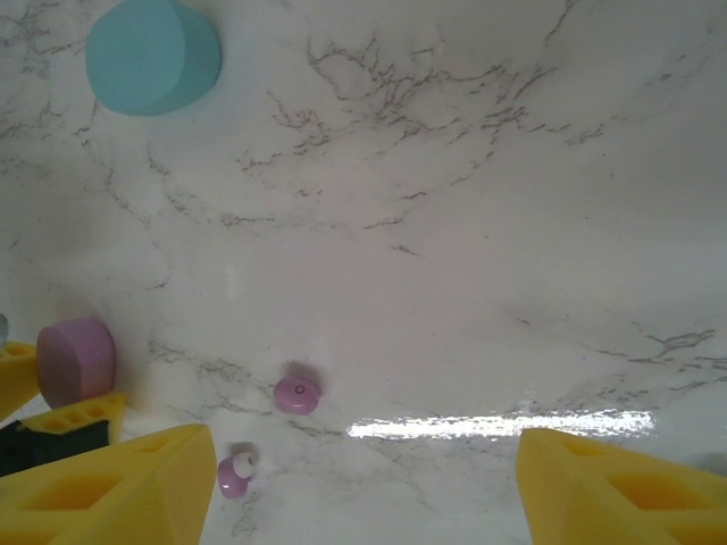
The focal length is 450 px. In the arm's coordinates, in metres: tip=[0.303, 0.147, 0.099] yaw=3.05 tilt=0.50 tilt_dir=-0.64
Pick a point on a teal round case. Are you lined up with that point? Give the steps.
Teal round case: at (155, 50)
Spot straight below the gripper: (465, 326)
Gap right in the picture ≈ -0.119 m
Gap up in the picture ≈ 0.106 m
Picture right, in the arm's axes = (cos(yaw), sin(yaw)) = (cos(3.05), sin(3.05)) = (-0.996, 0.091)
Picture up, in the arm's axes = (-sin(yaw), cos(yaw)) = (-0.091, -0.996)
Move = gap right × picture right + gap up × picture up = -0.119 × (-0.996, 0.091) + 0.106 × (-0.091, -0.996) = (0.109, -0.116) m
New position = tip + move = (0.303, 0.147) + (0.109, -0.116) = (0.412, 0.031) m
Distance to move = √(0.109² + (-0.116)²) = 0.159 m
Lined up (within 0.02 m)? 0.159 ≥ 0.02, so no
